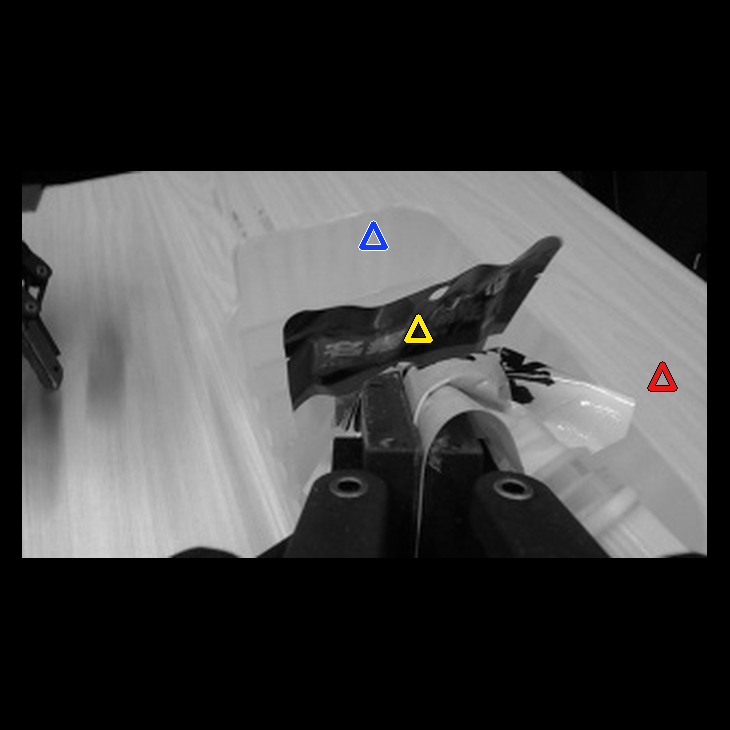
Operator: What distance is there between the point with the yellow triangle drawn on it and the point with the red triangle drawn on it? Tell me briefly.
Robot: About 237 mm.
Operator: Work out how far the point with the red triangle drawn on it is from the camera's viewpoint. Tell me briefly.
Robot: About 335 mm.
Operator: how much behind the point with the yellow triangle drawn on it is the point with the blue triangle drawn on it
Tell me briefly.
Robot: The point with the blue triangle drawn on it is farther by 109 mm.
